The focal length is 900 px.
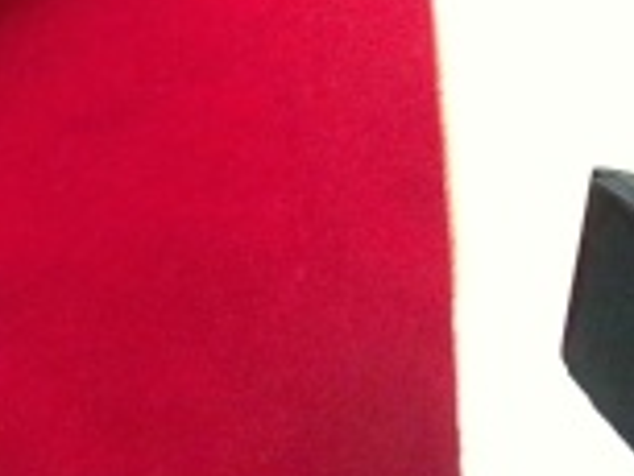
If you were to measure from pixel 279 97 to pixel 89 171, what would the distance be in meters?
0.036

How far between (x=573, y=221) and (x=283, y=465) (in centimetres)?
6.2

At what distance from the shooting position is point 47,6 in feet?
0.519

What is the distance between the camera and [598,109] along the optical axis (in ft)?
0.544

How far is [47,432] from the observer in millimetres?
129

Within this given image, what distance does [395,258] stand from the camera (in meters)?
0.147

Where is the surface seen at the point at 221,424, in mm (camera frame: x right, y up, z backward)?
(-14, -27, -133)

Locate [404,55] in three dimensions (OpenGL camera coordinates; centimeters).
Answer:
(1.5, 3.3, -16.5)

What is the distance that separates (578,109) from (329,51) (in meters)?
0.044

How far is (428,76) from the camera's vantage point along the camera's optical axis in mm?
164

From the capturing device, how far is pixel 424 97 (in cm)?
16.2

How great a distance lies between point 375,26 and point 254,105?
0.028m

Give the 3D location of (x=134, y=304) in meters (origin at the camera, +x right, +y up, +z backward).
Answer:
(-0.028, -0.010, -0.139)

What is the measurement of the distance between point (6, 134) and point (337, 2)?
0.066 meters

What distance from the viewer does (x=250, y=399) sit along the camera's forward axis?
135mm

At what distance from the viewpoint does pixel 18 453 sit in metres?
0.127

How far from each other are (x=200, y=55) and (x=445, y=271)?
5.6 centimetres

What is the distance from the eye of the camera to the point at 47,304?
0.137m
